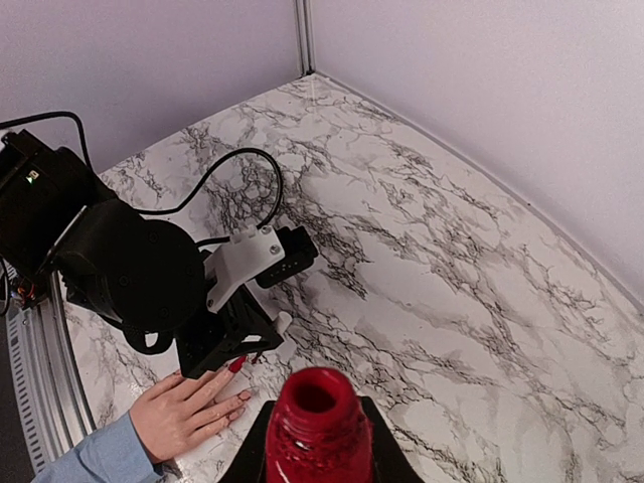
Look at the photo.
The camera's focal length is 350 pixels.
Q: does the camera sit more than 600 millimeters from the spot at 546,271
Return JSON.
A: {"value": false}
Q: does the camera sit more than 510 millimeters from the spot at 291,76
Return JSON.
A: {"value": true}
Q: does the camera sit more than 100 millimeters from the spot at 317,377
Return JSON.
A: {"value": false}
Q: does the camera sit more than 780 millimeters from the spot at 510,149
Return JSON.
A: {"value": false}
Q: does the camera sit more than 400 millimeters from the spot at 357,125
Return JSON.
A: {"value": true}
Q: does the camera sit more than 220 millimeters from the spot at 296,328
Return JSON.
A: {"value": true}
